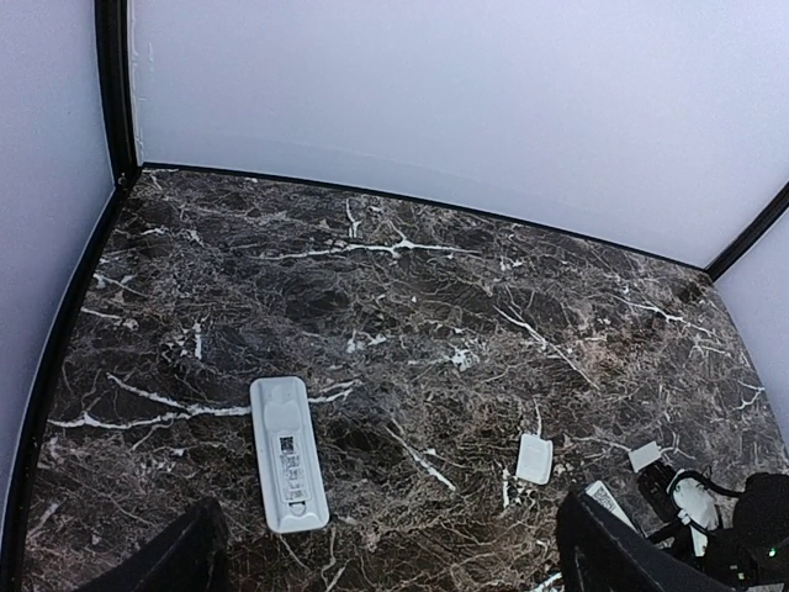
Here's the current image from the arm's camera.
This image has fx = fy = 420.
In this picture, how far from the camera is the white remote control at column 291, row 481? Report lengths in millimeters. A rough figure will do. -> 299 mm
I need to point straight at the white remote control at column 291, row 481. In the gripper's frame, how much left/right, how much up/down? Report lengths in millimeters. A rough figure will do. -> 74 mm to the left and 163 mm down
